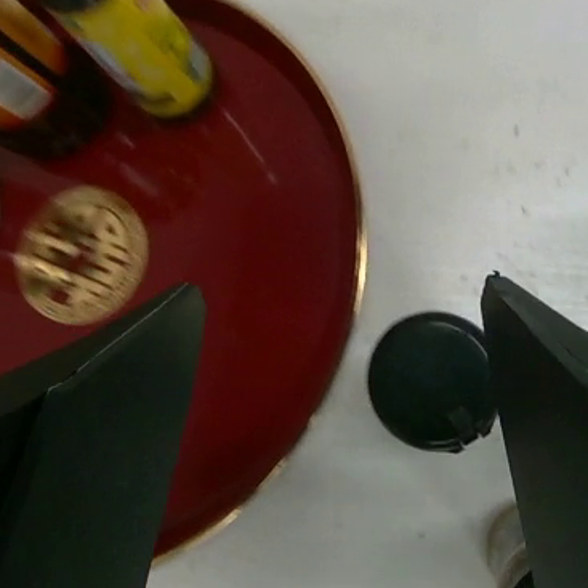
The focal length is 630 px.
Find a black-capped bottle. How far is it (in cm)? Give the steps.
Position in the image: (431, 380)
Edges: (419, 312), (439, 450)
Size in pixels = sqrt((439 - 419)^2 + (450 - 312)^2) = 139 px
Actual size ≈ 4.0 cm
Depth = focal length * actual size / size in pixels = 630 * 4.0 / 139 = 18.1 cm
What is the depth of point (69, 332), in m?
0.31
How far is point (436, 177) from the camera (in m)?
0.31
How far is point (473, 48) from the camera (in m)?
0.33
